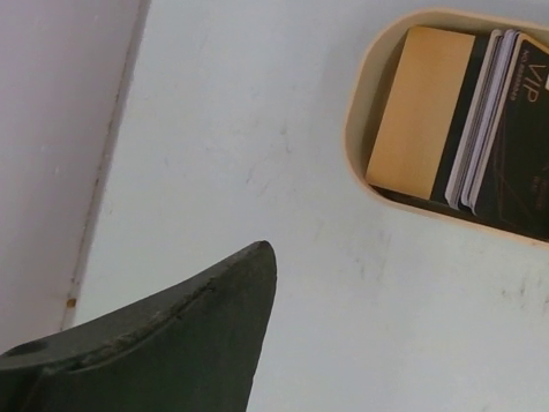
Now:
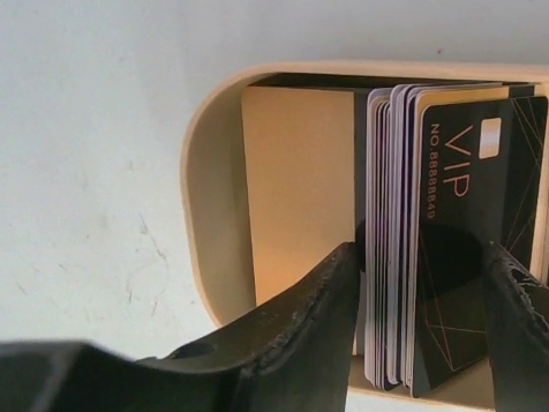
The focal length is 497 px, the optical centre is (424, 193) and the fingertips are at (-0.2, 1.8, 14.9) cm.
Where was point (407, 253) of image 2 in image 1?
[492, 122]
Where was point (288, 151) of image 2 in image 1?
[426, 64]
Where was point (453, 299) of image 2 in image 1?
[512, 165]
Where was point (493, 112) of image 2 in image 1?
out of view
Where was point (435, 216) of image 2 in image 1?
[514, 105]
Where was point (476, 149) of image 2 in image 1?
[545, 81]
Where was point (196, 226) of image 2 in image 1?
[352, 106]
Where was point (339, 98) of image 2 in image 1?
[466, 38]
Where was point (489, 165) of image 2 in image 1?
out of view
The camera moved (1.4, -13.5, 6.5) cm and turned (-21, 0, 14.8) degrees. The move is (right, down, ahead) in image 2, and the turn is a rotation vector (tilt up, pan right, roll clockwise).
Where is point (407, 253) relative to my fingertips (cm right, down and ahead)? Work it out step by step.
In image 1: (492, 122)
Lens distortion: small
Without the rotation = (492, 122) rotated by (21, 0, -14.8) degrees = (452, -100)
Shift in y = -100 − 253 = -353 px
Pixels from centre = -100 − 193 = -293 px
Depth = (focal length × move down − pixels from centre × move ahead) ÷ shift = (497 × (-13.5) − (-293) × 6.5) ÷ (-353) = (-6709.5 − (-1904.5)) ÷ (-353) = -4805 ÷ (-353) = 13.6 cm
Right of the camera = (x − centre x) × depth ÷ focal length = (407 − 424) × 13.6 ÷ 497 = -0.5 cm
Down from the camera = (y − centre y) × depth ÷ focal length = (253 − 193) × 13.6 ÷ 497 = 1.6 cm
From the fingertips = (right, down, depth) − fingertips = (-0.5, 1.6, 13.6) − (-0.2, 1.8, 14.9) = (-0.3, -0.2, -1.3) cm
Between the fingers? maybe
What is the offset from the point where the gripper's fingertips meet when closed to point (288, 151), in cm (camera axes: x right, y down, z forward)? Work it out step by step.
In image 1: (426, 64)
Lens distortion: small
Without the rotation = (426, 64) rotated by (21, 0, -14.8) degrees = (361, -155)
Shift in y = -155 − 151 = -306 px
Pixels from centre = -155 − 193 = -348 px
Depth = (focal length × move down − pixels from centre × move ahead) ÷ shift = (497 × (-13.5) − (-348) × 6.5) ÷ (-306) = (-6709.5 − (-2262)) ÷ (-306) = -4447.5 ÷ (-306) = 14.5 cm
Right of the camera = (x − centre x) × depth ÷ focal length = (288 − 424) × 14.5 ÷ 497 = -4.0 cm
Down from the camera = (y − centre y) × depth ÷ focal length = (151 − 193) × 14.5 ÷ 497 = -1.2 cm
From the fingertips = (right, down, depth) − fingertips = (-4.0, -1.2, 14.5) − (-0.2, 1.8, 14.9) = (-3.8, -3.0, -0.4) cm
Between the fingers? no
